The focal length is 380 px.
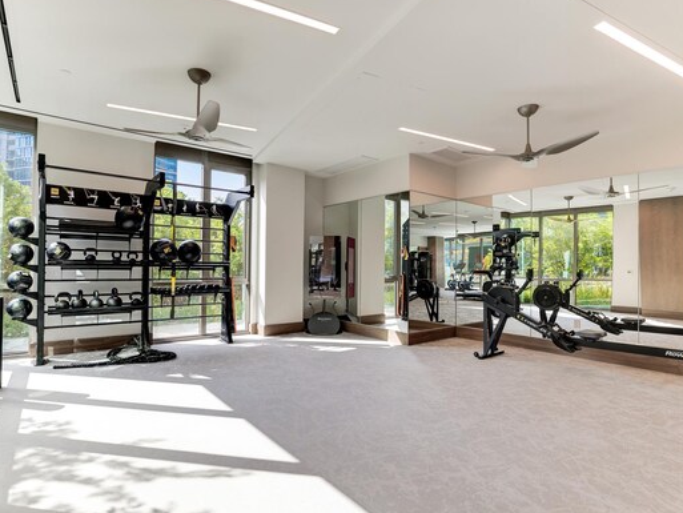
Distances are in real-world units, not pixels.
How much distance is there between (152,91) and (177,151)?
89.4 inches

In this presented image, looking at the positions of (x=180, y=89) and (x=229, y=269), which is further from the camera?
(x=229, y=269)

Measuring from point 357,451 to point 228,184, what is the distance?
602 centimetres

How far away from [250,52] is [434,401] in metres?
3.97

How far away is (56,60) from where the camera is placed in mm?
4065

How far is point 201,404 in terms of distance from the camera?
3705 millimetres

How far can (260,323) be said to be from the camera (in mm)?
7484

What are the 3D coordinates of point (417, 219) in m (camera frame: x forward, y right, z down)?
(7.13, 1.39, -0.68)

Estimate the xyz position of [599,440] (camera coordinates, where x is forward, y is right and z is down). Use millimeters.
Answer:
(3030, 2032, 1451)

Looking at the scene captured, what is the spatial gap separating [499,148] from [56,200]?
6.70m

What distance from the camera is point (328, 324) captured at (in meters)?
7.70

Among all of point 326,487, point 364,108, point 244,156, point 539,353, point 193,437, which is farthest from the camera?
point 244,156

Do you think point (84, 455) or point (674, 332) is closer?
point (84, 455)

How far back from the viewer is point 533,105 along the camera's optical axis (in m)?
4.89

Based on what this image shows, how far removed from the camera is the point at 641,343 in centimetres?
549

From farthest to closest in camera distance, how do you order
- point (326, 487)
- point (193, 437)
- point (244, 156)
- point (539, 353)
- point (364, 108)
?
point (244, 156) > point (539, 353) > point (364, 108) > point (193, 437) > point (326, 487)

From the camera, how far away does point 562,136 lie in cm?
596

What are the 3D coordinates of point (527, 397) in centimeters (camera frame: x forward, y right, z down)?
(400, 194, 148)

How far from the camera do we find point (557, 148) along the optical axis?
4.62 metres

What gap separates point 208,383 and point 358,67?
3.87m

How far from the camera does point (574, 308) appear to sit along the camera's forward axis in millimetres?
5612

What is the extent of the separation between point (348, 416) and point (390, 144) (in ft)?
14.9
